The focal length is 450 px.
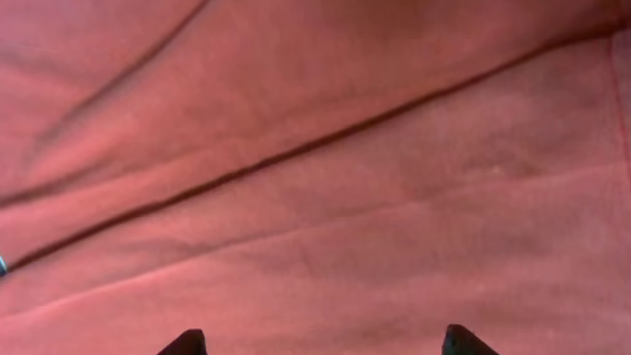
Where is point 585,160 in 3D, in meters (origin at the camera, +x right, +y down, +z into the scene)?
(0.089, -0.005, 0.147)

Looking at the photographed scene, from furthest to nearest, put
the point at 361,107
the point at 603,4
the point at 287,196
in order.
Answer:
the point at 287,196
the point at 361,107
the point at 603,4

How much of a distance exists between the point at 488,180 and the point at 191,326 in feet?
0.523

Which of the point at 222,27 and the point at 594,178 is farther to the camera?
the point at 222,27

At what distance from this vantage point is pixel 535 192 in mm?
155

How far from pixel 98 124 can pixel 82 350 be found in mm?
143

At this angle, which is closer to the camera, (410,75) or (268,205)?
(410,75)

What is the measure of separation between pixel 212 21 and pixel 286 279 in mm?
109

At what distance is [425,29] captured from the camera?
148 mm

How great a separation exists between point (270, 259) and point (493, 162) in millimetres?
100

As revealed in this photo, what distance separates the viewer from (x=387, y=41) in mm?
153

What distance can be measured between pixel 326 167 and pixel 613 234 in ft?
0.339

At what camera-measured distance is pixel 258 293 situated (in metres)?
0.206

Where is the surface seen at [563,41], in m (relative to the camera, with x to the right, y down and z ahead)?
(0.076, -0.042, 0.138)

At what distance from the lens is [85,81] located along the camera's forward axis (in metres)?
0.194

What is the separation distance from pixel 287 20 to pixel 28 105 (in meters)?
0.131

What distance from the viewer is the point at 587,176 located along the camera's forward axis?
0.148m

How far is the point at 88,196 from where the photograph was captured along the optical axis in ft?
0.711

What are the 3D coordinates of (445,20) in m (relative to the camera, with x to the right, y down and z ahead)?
(0.041, -0.050, 0.146)

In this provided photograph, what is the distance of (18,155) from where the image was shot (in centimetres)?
22.0

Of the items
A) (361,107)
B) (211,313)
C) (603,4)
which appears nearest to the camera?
(603,4)

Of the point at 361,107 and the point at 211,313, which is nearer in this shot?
the point at 361,107

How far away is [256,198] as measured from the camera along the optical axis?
18.9 cm
